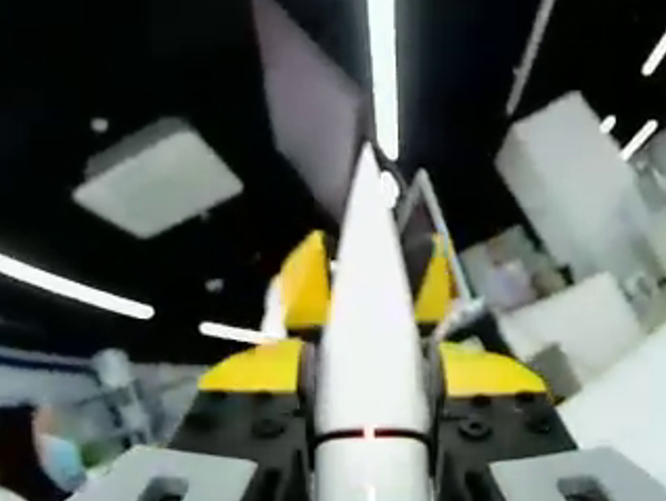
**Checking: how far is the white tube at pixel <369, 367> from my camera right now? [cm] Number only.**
10.4

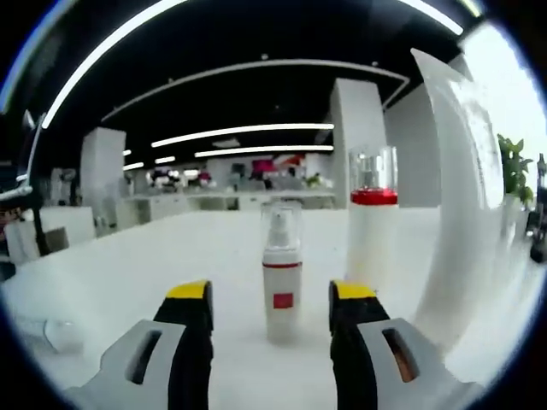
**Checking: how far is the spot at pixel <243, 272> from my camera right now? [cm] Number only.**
26.9

